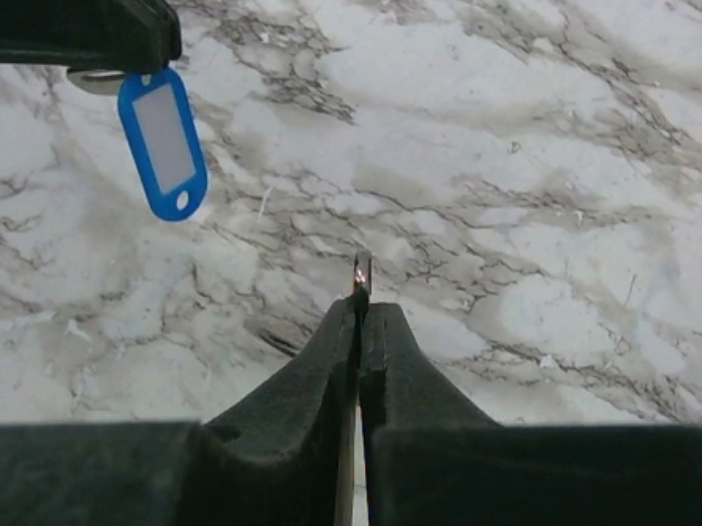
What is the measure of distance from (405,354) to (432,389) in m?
0.017

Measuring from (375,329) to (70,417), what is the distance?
0.991 ft

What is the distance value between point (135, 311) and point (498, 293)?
8.42 inches

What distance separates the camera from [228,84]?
41.4 centimetres

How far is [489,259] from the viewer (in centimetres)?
36.3

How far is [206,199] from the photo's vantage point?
15.46 inches

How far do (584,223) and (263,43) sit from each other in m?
0.242

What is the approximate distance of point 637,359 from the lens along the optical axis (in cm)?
33.9

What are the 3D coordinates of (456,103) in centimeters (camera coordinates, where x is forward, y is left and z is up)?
(39.3, -6.8, 10.3)

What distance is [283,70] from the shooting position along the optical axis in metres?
0.412

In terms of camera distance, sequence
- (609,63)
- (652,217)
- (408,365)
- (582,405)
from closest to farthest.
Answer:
(408,365) → (582,405) → (652,217) → (609,63)

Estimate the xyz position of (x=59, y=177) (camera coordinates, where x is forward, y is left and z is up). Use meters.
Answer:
(0.408, 0.186, 0.055)

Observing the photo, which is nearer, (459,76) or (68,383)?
(68,383)

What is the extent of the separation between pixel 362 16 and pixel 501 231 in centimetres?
17.8

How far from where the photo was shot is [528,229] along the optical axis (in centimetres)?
36.5

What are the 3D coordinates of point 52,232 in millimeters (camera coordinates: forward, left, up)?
(397, 184, 19)

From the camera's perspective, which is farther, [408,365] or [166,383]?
[166,383]

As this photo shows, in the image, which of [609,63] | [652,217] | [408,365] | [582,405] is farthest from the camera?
[609,63]

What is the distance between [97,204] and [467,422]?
370 mm

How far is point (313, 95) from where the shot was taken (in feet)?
1.328

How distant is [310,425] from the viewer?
0.253 ft

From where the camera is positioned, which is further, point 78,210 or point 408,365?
point 78,210

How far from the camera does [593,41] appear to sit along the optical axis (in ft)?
1.297
